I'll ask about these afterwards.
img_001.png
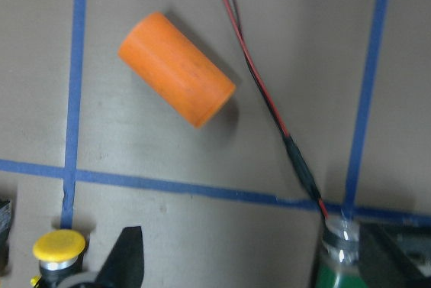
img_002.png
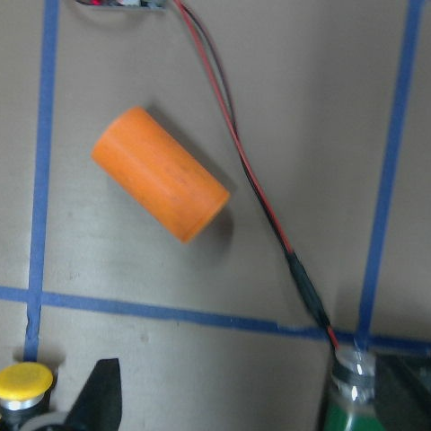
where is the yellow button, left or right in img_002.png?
left
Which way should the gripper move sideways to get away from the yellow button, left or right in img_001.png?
right
